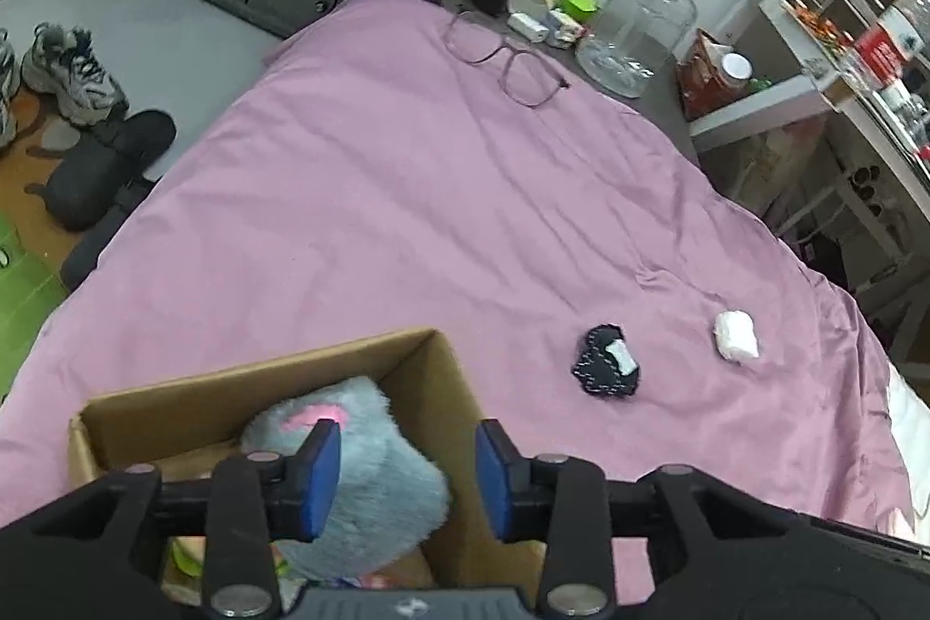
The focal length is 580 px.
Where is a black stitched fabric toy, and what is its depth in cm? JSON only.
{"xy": [606, 367], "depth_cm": 39.5}
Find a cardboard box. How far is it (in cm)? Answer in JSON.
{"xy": [182, 427], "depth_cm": 20.7}
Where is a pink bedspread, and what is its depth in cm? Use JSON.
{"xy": [375, 190], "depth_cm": 40.4}
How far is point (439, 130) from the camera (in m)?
0.461
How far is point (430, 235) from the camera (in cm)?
40.5
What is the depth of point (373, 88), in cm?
45.8
